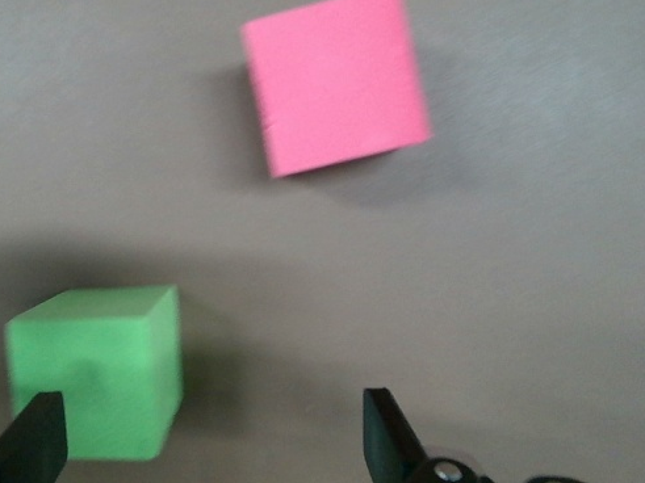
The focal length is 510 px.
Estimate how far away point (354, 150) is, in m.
0.190
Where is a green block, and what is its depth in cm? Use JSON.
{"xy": [101, 347], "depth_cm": 20.0}
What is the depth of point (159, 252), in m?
0.261
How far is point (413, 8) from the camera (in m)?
0.240
